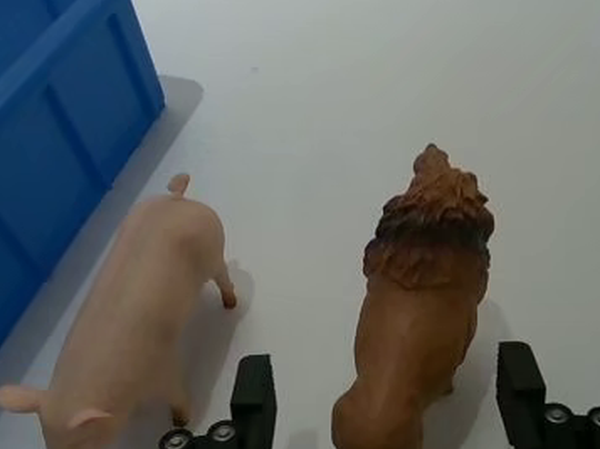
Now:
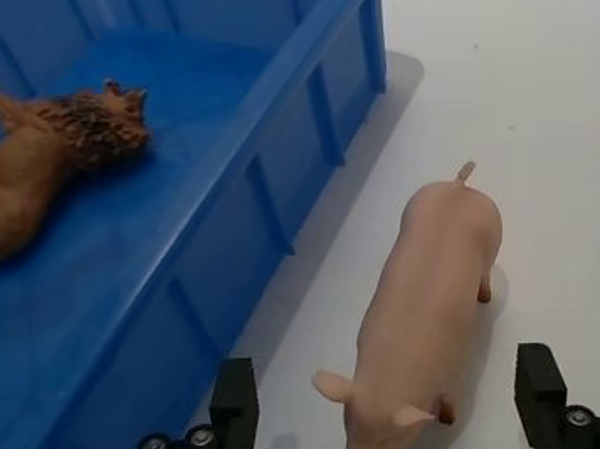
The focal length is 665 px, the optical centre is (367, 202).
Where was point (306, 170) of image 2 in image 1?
[59, 196]
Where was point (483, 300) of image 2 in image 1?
[229, 305]
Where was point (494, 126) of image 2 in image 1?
[263, 140]
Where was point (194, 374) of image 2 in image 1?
out of view
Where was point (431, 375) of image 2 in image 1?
[119, 377]
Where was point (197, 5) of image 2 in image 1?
out of view
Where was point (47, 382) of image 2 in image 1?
out of view
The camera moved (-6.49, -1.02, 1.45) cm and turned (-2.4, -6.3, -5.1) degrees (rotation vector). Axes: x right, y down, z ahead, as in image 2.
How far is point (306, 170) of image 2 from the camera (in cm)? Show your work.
In image 1: (59, 196)
Lens distortion: small
Without the rotation = (59, 196) rotated by (2.4, 6.3, 5.1) degrees = (146, 146)
Shift in x = 146 - 306 = -160 px
Pixels from centre = 146 - 367 = -221 px
Depth = (focal length · move right - pixels from centre · move ahead) / shift = (665 · (-6.49) - (-221) · 1.45) / (-160) = (-4315.85 - (-320.45)) / (-160) = -3995.4 / (-160) = 25.0 cm
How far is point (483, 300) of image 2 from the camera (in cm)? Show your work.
In image 1: (229, 305)
Lens distortion: small
Without the rotation = (229, 305) rotated by (2.4, 6.3, 5.1) degrees = (297, 266)
Shift in x = 297 - 483 = -186 px
Pixels from centre = 297 - 367 = -70 px
Depth = (focal length · move right - pixels from centre · move ahead) / shift = (665 · (-6.49) - (-70) · 1.45) / (-186) = (-4315.85 - (-101.5)) / (-186) = -4214.35 / (-186) = 22.7 cm
